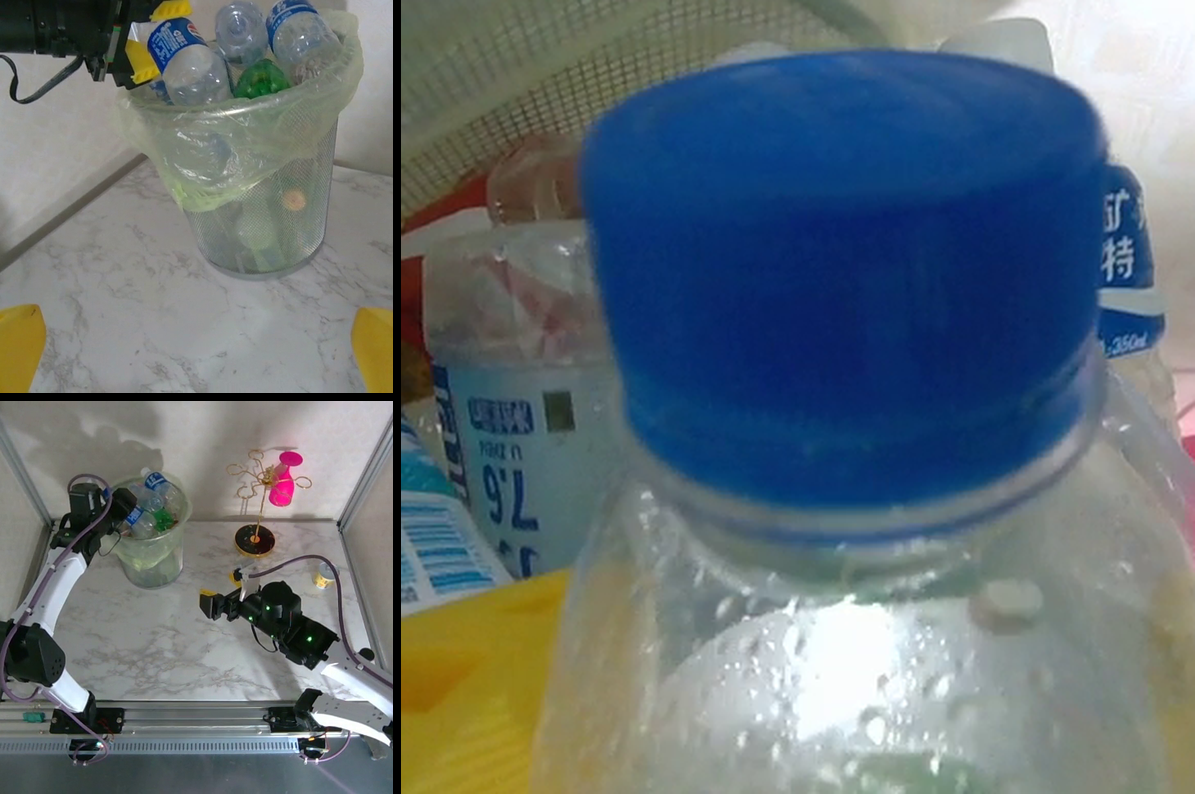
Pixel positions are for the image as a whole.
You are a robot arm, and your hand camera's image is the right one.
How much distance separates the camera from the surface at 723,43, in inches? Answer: 7 in
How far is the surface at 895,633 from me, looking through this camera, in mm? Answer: 73 mm
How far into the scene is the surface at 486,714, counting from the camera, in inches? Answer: 3 in
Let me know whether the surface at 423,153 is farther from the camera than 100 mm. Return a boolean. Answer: true
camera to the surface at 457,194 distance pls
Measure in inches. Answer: 8 in
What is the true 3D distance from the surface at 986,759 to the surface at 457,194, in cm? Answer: 17 cm
